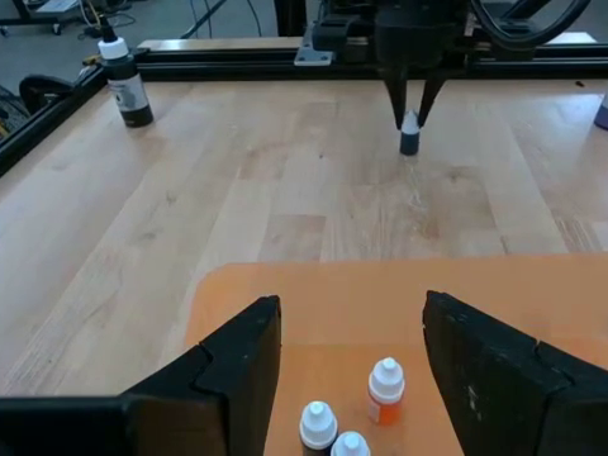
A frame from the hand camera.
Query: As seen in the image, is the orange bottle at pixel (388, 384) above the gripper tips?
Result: no
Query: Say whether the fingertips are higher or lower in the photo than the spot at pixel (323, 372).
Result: higher
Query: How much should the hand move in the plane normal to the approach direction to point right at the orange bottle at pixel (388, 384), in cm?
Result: right: 2.6, down: 8.0
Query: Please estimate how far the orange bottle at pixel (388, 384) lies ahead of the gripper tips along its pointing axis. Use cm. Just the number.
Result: 6.3
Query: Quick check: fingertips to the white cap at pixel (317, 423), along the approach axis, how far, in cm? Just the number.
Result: 4.5
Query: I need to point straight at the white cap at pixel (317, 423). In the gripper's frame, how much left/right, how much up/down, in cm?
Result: left: 0.8, down: 8.6
